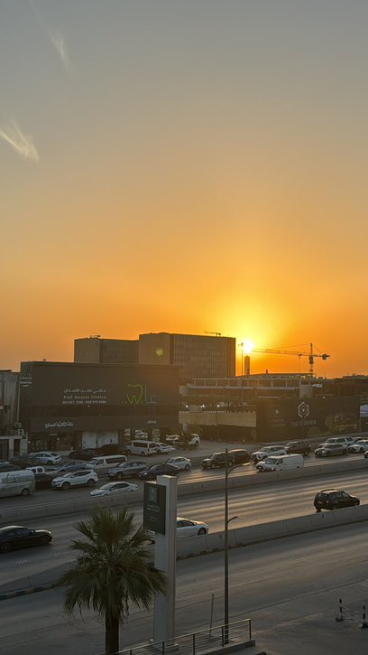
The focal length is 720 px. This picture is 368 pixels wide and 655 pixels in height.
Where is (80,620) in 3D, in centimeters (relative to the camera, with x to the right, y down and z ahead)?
(-451, 1284, 3107)

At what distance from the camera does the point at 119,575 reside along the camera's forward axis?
2437cm

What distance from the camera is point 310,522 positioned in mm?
46695

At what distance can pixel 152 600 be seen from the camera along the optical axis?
2693 cm

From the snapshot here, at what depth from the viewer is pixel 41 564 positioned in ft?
129

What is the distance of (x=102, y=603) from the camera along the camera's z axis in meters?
23.9

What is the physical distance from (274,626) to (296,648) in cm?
286

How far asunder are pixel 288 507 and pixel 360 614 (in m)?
23.3

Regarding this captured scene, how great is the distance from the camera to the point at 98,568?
80.4 ft

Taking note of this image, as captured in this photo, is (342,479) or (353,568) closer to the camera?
(353,568)

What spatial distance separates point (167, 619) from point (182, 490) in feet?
108

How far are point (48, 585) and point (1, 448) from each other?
148 ft

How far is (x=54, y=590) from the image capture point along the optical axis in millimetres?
35239

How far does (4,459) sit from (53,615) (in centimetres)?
4831

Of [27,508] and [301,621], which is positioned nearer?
[301,621]

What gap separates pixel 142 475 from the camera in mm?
67445

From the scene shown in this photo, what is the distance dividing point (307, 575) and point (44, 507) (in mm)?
22854

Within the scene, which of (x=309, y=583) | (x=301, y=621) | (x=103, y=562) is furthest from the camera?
(x=309, y=583)

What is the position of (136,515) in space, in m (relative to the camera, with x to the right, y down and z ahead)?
(-3.40, 13.62, 51.28)

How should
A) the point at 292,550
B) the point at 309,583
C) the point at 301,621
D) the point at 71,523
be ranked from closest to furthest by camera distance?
the point at 301,621 < the point at 309,583 < the point at 292,550 < the point at 71,523

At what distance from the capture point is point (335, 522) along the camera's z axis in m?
47.5

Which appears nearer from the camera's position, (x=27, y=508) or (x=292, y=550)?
(x=292, y=550)

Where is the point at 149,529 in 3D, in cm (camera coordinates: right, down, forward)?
(-137, 809, 2826)
